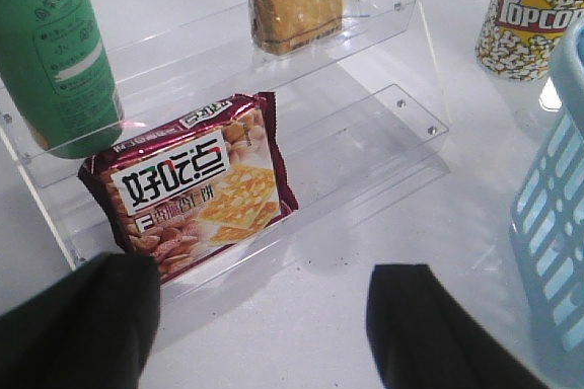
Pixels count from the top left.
Question: Sorting the green bottle at [28, 5] and the maroon snack packet at [186, 189] by pixel x in ascending order, which comes first, the maroon snack packet at [186, 189] or the green bottle at [28, 5]?
(A) the green bottle (B) the maroon snack packet
Answer: (A) the green bottle

Question: To push the maroon snack packet at [186, 189] closer to the green bottle at [28, 5], which way in the camera image should the gripper shove it, right or left?
(A) left (B) right
Answer: (A) left

